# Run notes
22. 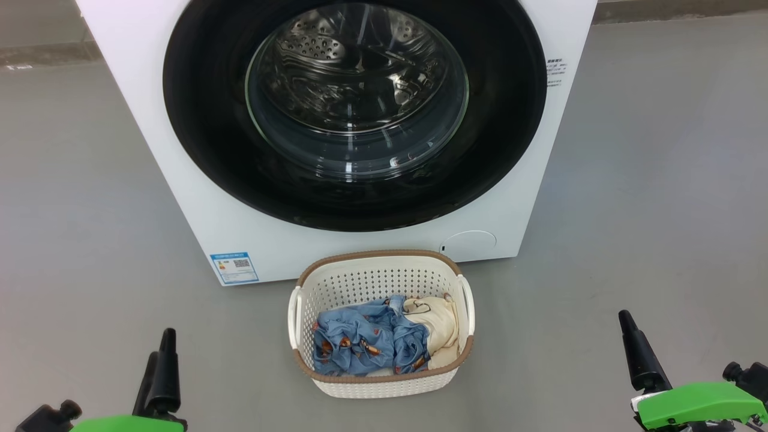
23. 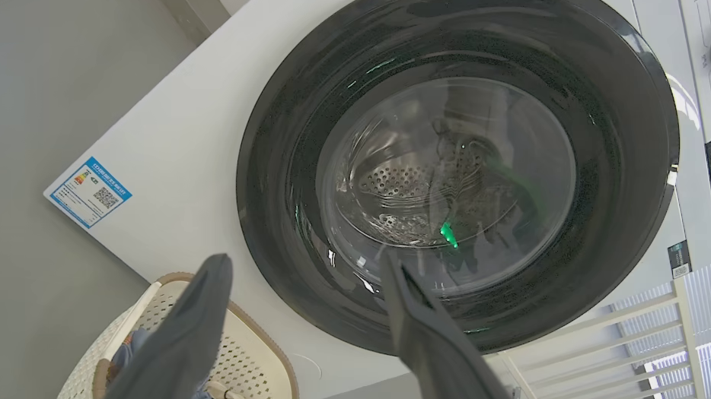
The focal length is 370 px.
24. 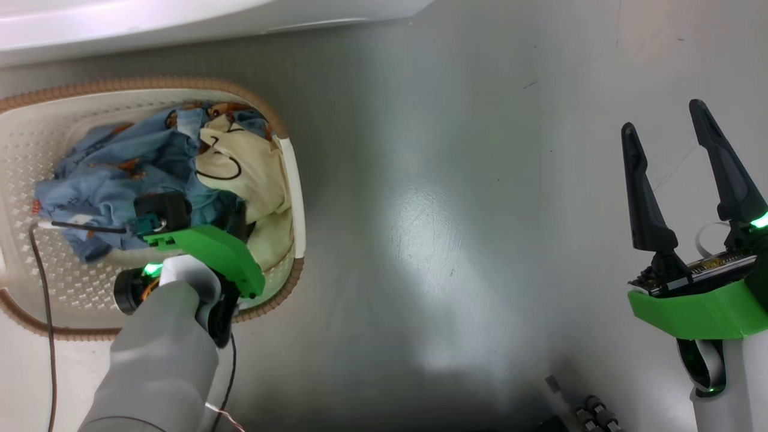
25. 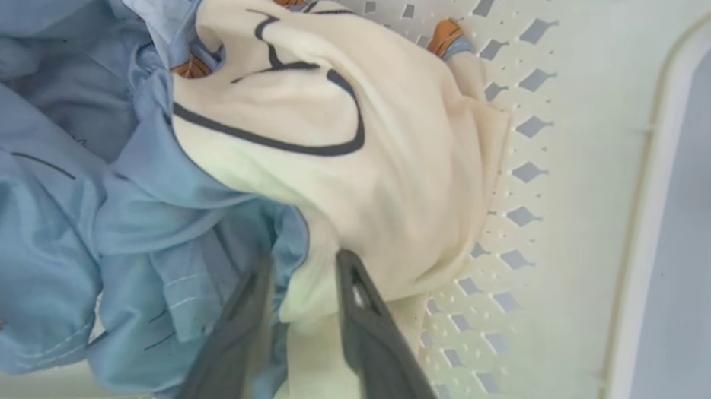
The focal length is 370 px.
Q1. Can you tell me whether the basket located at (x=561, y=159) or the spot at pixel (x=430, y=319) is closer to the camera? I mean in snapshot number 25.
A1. the basket located at (x=561, y=159)

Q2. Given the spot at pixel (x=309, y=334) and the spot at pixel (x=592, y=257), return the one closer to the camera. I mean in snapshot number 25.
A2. the spot at pixel (x=592, y=257)

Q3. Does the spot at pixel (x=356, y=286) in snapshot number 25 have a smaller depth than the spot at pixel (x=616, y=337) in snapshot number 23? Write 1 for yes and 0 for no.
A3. 1

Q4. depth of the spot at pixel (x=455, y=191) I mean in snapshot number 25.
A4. 10.7cm

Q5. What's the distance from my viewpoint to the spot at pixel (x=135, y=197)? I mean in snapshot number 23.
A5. 45.3cm

